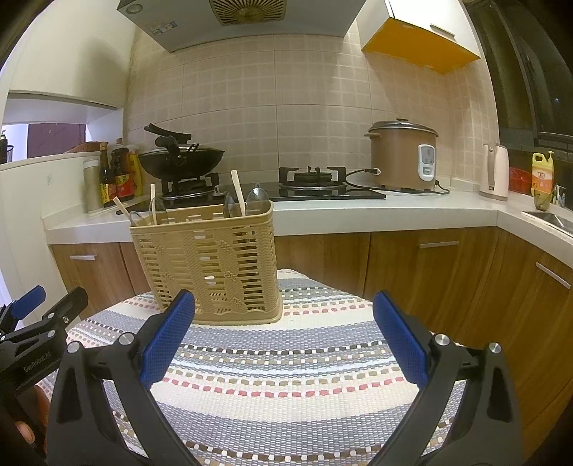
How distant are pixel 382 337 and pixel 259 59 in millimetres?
1112

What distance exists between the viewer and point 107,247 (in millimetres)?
434

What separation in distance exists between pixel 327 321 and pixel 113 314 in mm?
346

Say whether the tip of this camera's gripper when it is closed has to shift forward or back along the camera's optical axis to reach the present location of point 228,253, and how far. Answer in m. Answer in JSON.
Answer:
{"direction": "forward", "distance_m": 0.107}

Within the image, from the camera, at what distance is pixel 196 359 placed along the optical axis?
0.691 ft

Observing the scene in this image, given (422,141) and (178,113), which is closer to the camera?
(422,141)

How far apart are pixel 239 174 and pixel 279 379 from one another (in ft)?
2.945

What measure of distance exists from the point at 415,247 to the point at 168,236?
19.68 inches

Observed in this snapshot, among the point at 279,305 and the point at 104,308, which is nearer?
the point at 279,305

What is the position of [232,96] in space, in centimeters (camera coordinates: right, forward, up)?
(-23.8, 84.4, 62.0)

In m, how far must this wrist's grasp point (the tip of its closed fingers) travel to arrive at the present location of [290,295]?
0.206

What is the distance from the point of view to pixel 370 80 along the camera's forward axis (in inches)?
32.34

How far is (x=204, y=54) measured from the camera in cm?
75.5

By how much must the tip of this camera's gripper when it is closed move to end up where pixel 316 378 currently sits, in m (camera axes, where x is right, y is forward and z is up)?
(0.030, 0.055, -0.109)

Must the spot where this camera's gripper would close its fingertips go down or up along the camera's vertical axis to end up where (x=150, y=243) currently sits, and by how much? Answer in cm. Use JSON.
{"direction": "up", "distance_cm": 2.4}

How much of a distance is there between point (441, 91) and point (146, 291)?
1599 millimetres

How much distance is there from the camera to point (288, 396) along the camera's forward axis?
0.547 ft

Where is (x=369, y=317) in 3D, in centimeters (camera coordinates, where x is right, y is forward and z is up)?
(11.0, 25.9, -11.1)

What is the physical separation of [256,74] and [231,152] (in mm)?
392

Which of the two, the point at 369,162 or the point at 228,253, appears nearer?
the point at 228,253

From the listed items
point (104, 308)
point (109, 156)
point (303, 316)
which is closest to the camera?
point (303, 316)

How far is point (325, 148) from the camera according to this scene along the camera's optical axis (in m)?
0.932

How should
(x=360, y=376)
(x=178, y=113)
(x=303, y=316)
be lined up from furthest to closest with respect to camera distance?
(x=178, y=113) > (x=303, y=316) > (x=360, y=376)

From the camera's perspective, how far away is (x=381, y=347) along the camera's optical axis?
21.0 centimetres

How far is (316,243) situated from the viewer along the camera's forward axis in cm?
44.8

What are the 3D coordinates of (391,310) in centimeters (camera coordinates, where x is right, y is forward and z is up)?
(4.7, 8.5, -3.4)

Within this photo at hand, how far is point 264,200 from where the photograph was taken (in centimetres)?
27.7
